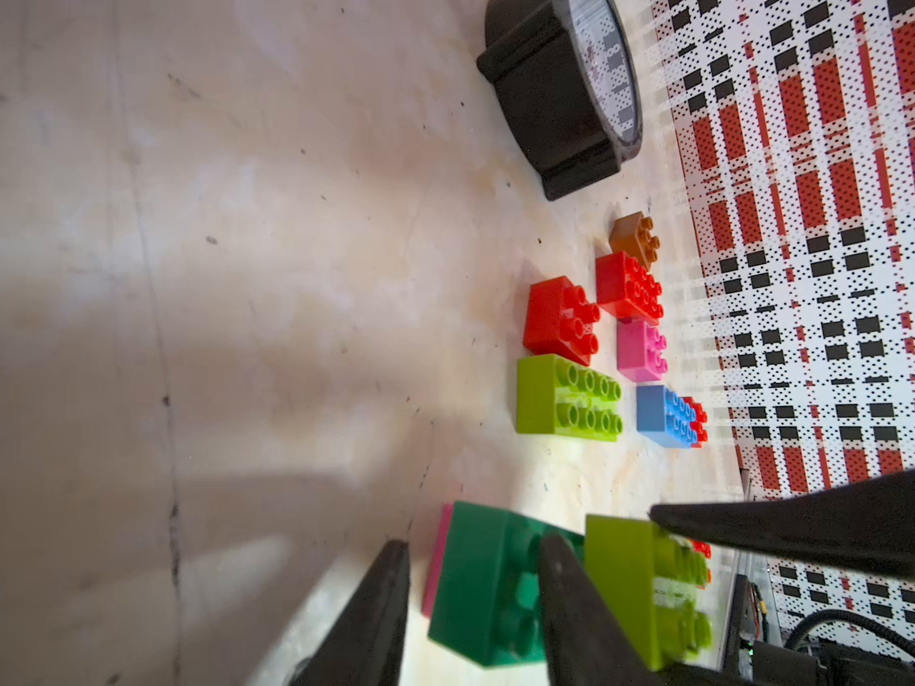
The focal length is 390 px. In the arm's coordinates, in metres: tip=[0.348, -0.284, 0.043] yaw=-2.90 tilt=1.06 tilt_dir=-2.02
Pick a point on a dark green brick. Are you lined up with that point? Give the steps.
Dark green brick: pixel (480, 594)
Where the gripper would land, going straight down: (470, 557)
Error right in the image ≈ 0.000 m
Error up in the image ≈ -0.007 m
Image right, in the arm's axes = (cos(yaw), sin(yaw)) = (cos(-2.90), sin(-2.90)) = (-0.971, -0.239)
Image up, in the arm's axes = (-sin(yaw), cos(yaw)) = (0.239, -0.971)
Move = error right × image right + error up × image up = 0.000 × (-0.971, -0.239) + (-0.007) × (0.239, -0.971) = (-0.002, 0.007) m
New position = tip + move = (0.348, -0.284) + (-0.002, 0.007) = (0.346, -0.277) m
Distance to move = √((-0.002)² + 0.007²) = 0.007 m
Lined up (within 0.02 m)? 0.007 < 0.02, so yes
